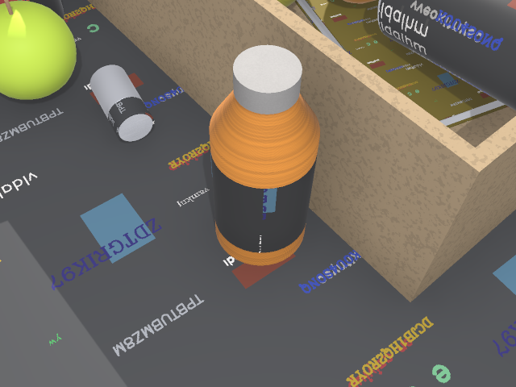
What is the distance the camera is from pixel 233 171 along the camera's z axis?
0.928 ft

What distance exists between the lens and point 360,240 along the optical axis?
1.128 feet

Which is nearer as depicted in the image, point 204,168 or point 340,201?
point 340,201

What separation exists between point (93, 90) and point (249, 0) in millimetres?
150

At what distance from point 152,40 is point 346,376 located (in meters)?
0.262

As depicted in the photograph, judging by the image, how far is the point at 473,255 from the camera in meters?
0.356

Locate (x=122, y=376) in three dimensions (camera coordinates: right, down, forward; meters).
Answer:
(-0.069, 0.094, 0.309)

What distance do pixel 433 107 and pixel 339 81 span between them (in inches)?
5.75

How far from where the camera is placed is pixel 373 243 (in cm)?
33.4

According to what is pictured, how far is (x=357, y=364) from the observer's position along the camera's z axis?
1.037ft

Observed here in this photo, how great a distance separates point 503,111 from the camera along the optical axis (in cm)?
42.0

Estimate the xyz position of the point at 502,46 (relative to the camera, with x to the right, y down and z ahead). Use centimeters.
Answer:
(14.0, -8.4, 34.5)

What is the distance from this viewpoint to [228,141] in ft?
0.908

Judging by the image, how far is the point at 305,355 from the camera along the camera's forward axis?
0.318m

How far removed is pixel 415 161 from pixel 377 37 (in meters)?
0.203

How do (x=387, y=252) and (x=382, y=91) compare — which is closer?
(x=382, y=91)

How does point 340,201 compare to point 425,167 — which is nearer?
point 425,167
